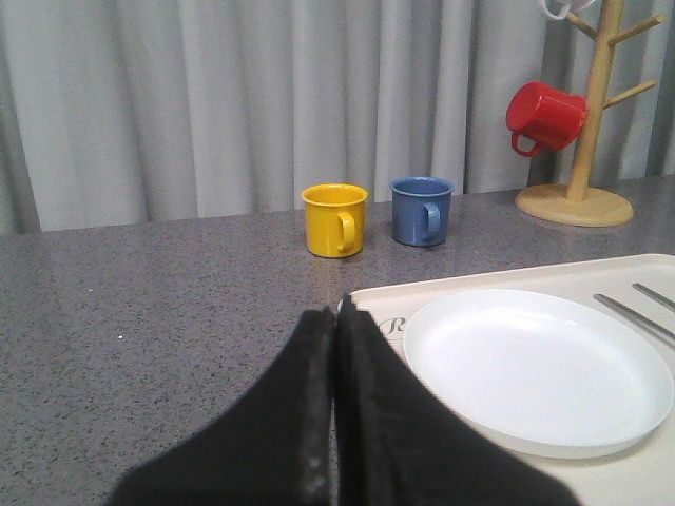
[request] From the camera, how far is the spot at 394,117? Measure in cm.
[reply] 73.5 cm.
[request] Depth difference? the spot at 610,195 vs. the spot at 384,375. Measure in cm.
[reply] 67.8 cm.
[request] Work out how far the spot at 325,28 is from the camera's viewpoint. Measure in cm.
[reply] 68.9 cm.
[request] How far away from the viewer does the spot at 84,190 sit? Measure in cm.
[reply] 68.2 cm.
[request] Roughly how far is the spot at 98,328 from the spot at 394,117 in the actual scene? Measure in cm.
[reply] 47.0 cm.
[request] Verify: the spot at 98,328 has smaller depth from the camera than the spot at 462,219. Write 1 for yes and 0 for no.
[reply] 1
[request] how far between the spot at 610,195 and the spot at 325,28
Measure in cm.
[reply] 47.5 cm.
